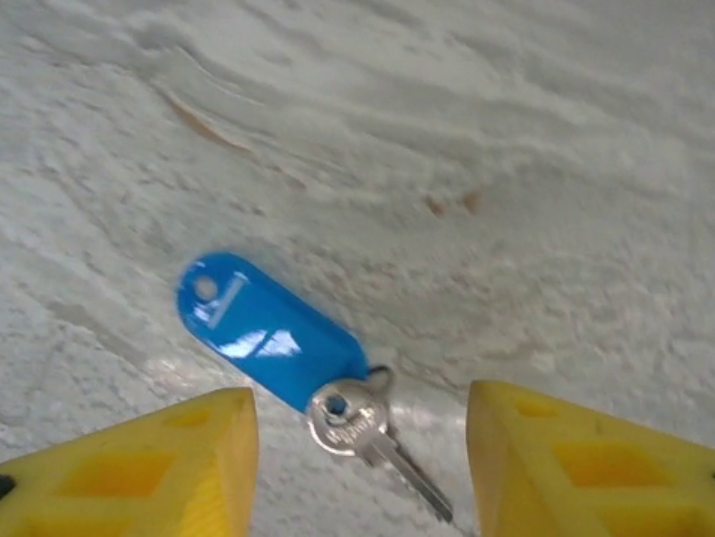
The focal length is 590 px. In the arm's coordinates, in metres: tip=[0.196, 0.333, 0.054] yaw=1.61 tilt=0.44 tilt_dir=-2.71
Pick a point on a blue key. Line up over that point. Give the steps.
Blue key: pixel (268, 330)
Where the gripper would land: (393, 343)
Error right in the picture: about -0.028 m
Error up in the picture: about 0.004 m
Picture right, in the arm's axes = (cos(yaw), sin(yaw)) = (cos(1.61), sin(1.61)) = (-0.039, 0.999)
Picture up, in the arm's axes = (-sin(yaw), cos(yaw)) = (-0.999, -0.039)
Move = error right * picture right + error up * picture up = -0.028 * (-0.039, 0.999) + 0.004 * (-0.999, -0.039) = (-0.003, -0.028) m
New position = tip + move = (0.196, 0.333) + (-0.003, -0.028) = (0.193, 0.305) m
Distance to move = sqrt((-0.003)^2 + (-0.028)^2) = 0.028 m
Lined up to begin with (within 0.02 m)? 0.028 >= 0.02, so no
